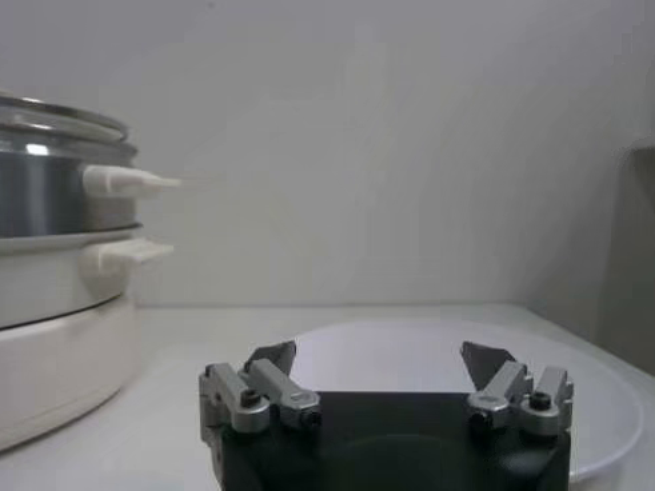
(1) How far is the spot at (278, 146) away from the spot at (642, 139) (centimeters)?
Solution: Looks like 62.1 centimeters.
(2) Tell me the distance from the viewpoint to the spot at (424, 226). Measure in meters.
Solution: Looks like 0.718 meters.
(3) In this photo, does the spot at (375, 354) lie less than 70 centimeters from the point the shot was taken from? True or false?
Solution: true
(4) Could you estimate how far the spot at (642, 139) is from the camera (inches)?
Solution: Estimated at 28.0 inches.
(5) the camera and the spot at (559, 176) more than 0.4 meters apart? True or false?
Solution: true
